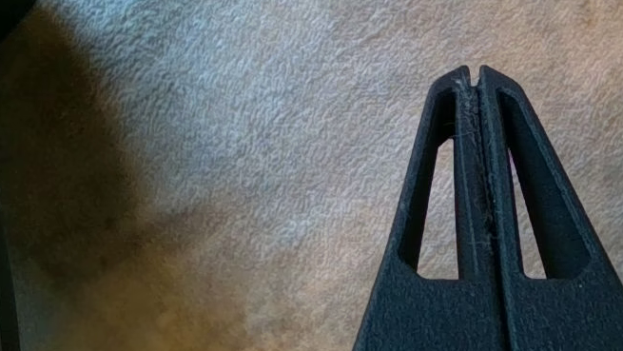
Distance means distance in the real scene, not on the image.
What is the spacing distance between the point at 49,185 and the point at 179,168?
13.0 cm

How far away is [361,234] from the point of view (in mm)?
623

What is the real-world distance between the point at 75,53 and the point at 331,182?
0.278 m

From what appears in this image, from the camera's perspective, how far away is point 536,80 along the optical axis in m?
0.571

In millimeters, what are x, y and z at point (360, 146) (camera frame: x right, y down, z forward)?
(49, -29, 608)

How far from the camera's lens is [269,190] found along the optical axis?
0.631 metres

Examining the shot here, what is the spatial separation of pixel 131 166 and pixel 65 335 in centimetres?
18.7

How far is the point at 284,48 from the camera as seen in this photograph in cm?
60.6

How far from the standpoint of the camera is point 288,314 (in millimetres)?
648

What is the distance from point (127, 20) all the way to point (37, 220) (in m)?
0.219

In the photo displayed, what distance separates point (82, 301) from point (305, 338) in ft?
0.747

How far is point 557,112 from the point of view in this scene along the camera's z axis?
57.1 cm

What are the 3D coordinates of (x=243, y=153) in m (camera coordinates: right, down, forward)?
(-0.064, -0.022, 0.629)

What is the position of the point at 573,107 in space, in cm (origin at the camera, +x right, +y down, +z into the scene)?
(25.3, -6.5, 56.7)

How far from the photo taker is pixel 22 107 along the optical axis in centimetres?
66.0

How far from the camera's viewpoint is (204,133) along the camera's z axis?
0.632m

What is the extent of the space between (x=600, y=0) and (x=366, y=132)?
0.856 feet

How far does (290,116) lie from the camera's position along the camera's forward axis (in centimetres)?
61.6
